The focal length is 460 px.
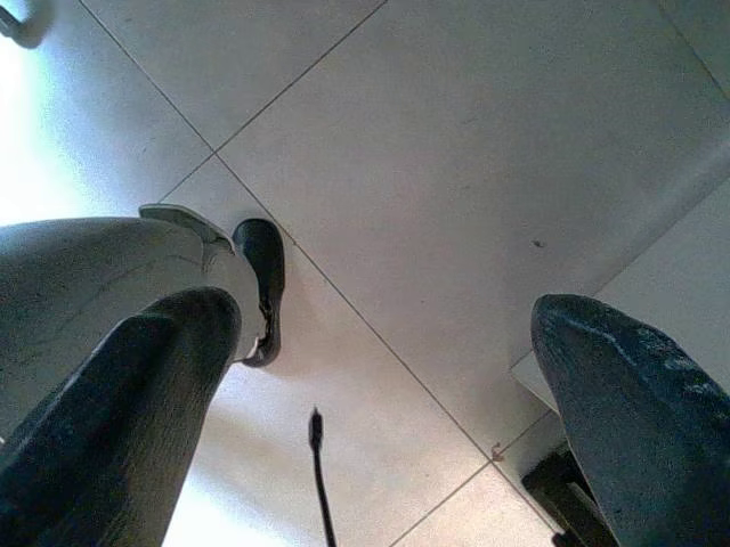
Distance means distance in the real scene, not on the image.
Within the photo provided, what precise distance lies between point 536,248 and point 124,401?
2.100ft

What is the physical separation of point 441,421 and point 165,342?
64.1 centimetres

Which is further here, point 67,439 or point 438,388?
point 438,388

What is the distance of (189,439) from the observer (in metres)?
0.09

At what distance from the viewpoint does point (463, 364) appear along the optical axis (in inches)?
25.71

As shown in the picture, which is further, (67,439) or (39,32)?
(39,32)

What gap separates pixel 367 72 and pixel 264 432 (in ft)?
1.67

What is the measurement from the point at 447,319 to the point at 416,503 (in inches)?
10.92

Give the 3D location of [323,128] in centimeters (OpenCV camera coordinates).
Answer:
(-5.5, -18.4, 60.8)

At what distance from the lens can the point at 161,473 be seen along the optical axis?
0.235 feet

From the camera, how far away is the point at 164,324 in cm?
7.5

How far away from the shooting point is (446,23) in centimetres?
60.5

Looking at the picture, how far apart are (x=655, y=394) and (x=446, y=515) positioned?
0.71 metres

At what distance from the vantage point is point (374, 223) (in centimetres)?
62.5

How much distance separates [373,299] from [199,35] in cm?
40.9

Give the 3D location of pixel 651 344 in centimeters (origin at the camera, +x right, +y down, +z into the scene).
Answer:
(4.3, 1.2, 6.9)

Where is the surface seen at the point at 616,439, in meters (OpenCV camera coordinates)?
(0.040, 0.027, 0.073)

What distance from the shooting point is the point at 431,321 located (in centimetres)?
64.3

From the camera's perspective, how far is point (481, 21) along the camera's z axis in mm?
607

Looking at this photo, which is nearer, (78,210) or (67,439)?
(67,439)

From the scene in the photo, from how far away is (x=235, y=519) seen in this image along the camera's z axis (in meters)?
0.66
